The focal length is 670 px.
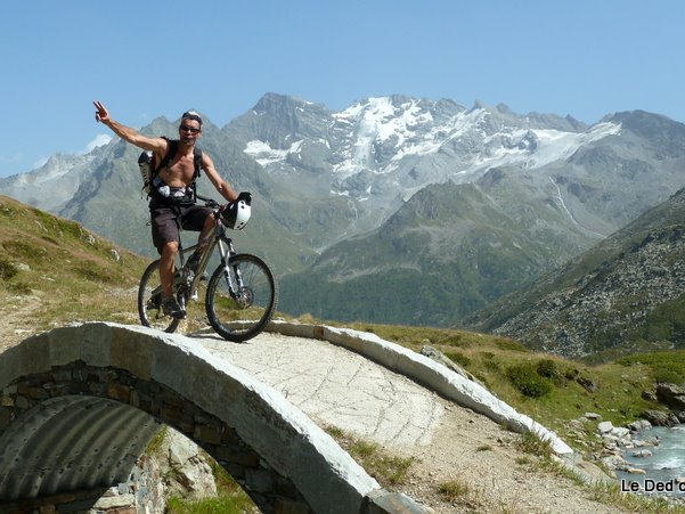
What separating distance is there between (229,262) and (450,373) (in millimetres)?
5065

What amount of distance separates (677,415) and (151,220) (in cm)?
4119

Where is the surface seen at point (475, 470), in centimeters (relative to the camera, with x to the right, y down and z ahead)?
(198, 317, 1007)

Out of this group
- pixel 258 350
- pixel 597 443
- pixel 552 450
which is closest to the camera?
pixel 552 450

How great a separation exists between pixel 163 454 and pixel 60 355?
283 inches

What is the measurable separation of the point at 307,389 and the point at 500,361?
3015 cm

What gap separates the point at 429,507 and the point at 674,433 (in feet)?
118

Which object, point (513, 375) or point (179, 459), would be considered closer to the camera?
point (179, 459)

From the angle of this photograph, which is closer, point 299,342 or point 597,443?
point 299,342

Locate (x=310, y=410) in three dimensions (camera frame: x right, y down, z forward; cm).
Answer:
(-53, 252, 1095)

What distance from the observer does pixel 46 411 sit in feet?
42.2

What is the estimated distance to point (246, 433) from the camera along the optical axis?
901cm

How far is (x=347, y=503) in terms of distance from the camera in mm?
7960

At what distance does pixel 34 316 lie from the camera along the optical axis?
907 inches

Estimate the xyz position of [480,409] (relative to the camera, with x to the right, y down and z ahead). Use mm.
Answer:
(2592, 2880, 12746)

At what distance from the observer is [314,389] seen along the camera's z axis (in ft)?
39.5

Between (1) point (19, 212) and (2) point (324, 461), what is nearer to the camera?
(2) point (324, 461)

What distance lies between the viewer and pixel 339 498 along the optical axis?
805 cm

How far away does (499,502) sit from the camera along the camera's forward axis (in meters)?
9.09

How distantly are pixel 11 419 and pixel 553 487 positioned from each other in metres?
10.1

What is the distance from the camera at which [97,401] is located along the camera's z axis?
12412mm

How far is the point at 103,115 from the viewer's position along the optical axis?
11.2 m

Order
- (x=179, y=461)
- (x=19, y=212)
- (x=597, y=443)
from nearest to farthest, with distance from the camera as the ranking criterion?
(x=179, y=461) → (x=597, y=443) → (x=19, y=212)
